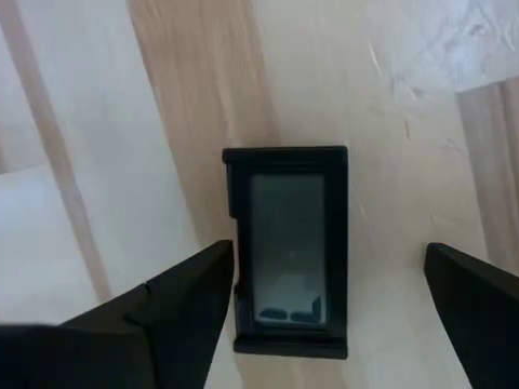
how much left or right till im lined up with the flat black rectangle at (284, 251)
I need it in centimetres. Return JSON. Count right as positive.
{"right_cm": -1.5}
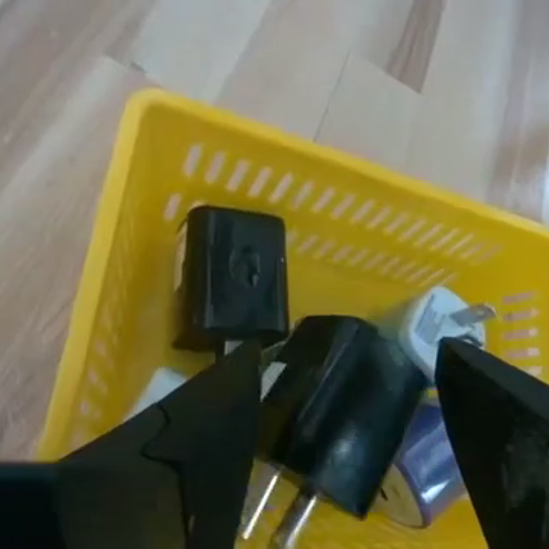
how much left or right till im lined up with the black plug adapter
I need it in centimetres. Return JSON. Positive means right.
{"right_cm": -0.2}
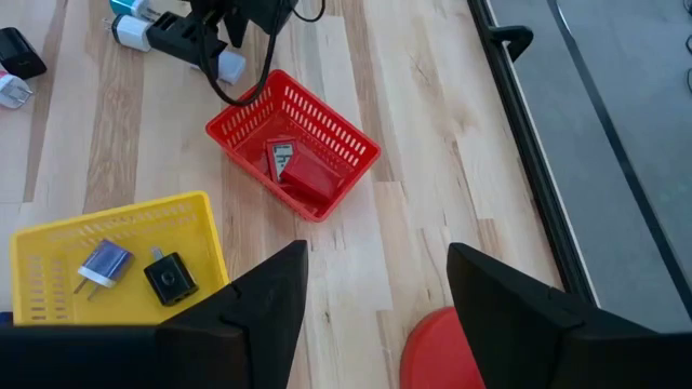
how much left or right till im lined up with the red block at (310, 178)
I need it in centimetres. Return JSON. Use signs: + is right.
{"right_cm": -4.9}
